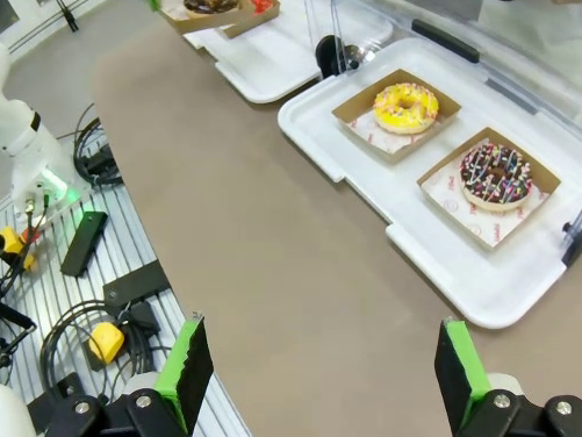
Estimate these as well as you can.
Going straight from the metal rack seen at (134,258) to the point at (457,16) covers 67.3 centimeters.
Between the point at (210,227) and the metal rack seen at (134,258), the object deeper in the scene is the metal rack seen at (134,258).
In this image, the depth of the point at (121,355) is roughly 65.2 centimeters.
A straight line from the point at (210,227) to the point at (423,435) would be 38.0 centimeters long.
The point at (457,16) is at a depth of 41.0 centimeters.
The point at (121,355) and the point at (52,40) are 399.9 centimeters apart.
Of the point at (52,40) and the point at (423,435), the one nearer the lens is the point at (423,435).
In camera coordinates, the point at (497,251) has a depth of 45.3 centimeters.
